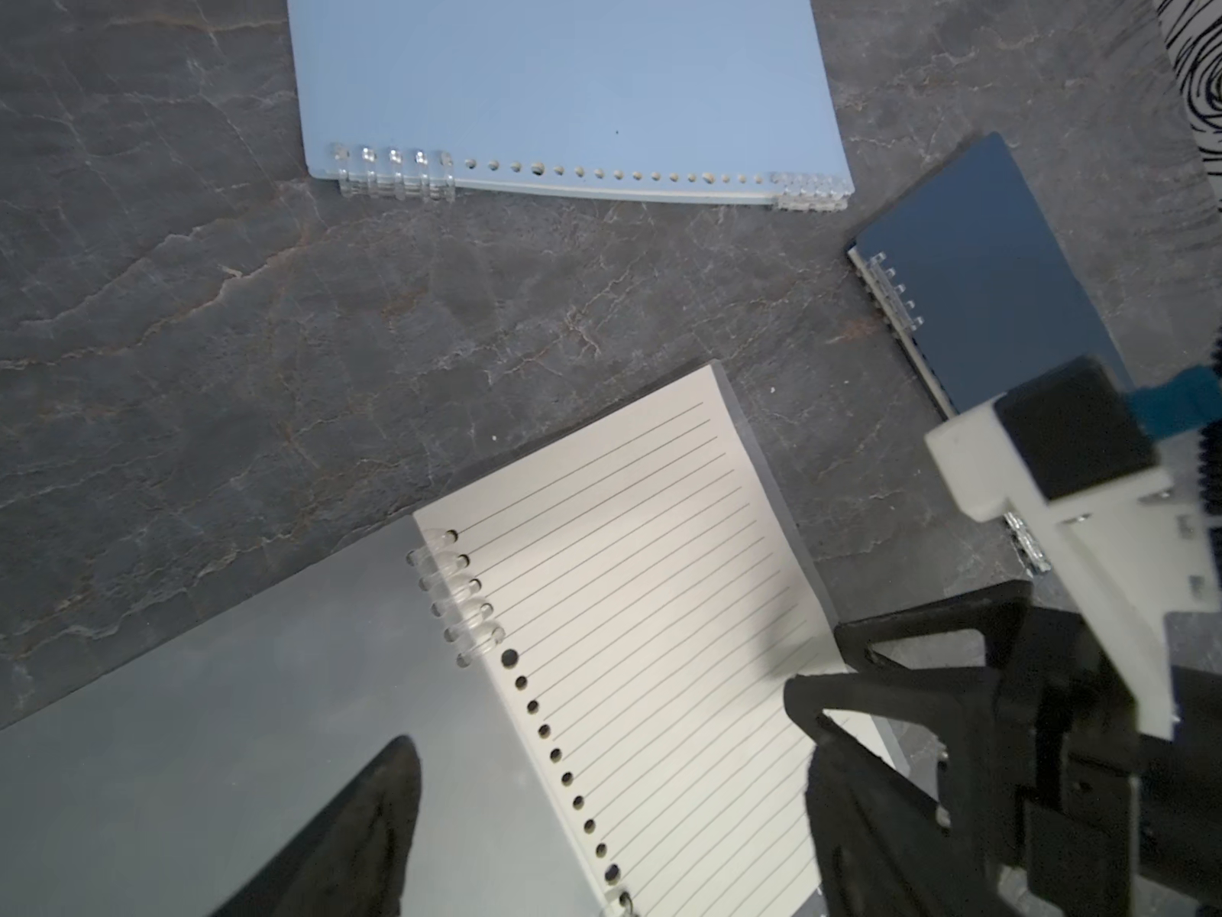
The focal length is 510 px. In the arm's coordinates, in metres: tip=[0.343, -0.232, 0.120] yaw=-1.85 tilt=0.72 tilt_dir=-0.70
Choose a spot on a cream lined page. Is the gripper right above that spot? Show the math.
Cream lined page: pixel (620, 539)
Where the gripper would land: (522, 655)
Offset right in the image ≈ 0.040 m
Offset up in the image ≈ 0.043 m
Image right, in the arm's axes = (cos(yaw), sin(yaw)) = (cos(-1.85), sin(-1.85)) = (-0.276, -0.961)
Image up, in the arm's axes = (-sin(yaw), cos(yaw)) = (0.961, -0.276)
Move = offset right * image right + offset up * image up = 0.040 * (-0.276, -0.961) + 0.043 * (0.961, -0.276) = (0.030, -0.050) m
Goal = tip + move = (0.343, -0.232) + (0.030, -0.050) = (0.373, -0.282) m
Distance to move = sqrt(0.030^2 + (-0.050)^2) = 0.058 m
Lined up (within 0.02 m)? 0.058 >= 0.02, so no
